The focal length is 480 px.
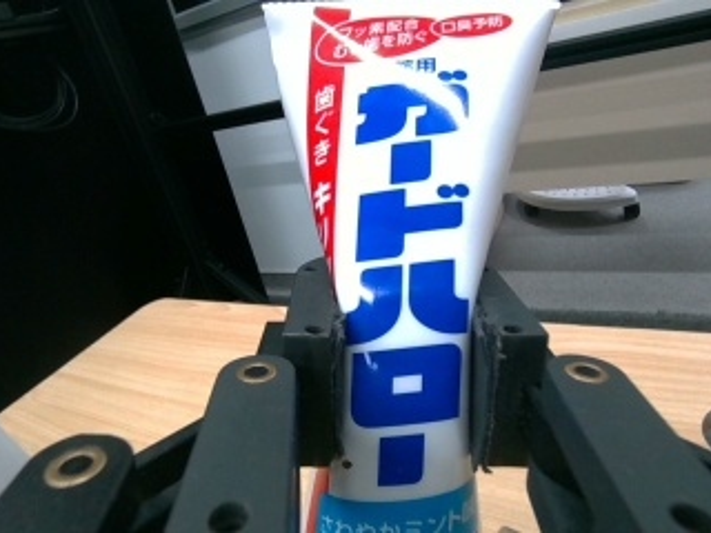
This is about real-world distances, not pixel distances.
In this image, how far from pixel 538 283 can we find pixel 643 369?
116.2 centimetres

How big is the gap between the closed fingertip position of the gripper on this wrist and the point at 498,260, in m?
1.53

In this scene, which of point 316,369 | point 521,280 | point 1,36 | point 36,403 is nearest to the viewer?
point 316,369

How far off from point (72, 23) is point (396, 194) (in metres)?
1.45

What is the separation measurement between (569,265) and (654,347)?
121.9 cm

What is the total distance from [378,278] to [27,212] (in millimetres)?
1343

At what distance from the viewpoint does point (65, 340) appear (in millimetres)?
1240

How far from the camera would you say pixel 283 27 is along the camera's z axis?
0.09 m

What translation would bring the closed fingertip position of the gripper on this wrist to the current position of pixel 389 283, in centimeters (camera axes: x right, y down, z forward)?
(-0.2, -0.4, -2.9)

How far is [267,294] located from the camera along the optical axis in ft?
5.47

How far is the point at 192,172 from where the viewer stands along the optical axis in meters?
1.39

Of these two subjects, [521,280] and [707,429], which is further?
[521,280]

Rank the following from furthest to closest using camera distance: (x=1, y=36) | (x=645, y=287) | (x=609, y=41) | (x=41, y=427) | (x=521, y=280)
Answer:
1. (x=521, y=280)
2. (x=645, y=287)
3. (x=1, y=36)
4. (x=609, y=41)
5. (x=41, y=427)

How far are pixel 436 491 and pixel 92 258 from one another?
55.77 inches

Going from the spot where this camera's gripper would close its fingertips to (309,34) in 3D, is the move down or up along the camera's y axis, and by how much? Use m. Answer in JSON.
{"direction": "up", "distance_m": 0.049}

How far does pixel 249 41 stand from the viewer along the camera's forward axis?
54.37 inches

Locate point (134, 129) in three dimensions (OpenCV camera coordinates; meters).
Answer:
(-0.594, -0.368, 1.286)

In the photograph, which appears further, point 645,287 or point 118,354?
point 645,287

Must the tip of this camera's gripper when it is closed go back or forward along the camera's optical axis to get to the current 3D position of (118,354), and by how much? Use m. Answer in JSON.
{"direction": "forward", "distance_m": 0.363}

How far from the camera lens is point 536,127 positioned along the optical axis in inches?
45.74

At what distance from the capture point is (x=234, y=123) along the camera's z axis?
1.16 metres

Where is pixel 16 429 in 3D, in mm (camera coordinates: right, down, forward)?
(-288, 139, 404)

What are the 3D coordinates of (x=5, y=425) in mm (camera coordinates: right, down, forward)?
(-304, 138, 414)

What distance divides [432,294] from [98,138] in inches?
57.16

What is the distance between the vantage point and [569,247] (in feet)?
4.99

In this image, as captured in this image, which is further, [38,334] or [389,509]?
[38,334]

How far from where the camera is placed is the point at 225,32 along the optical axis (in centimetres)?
139.3
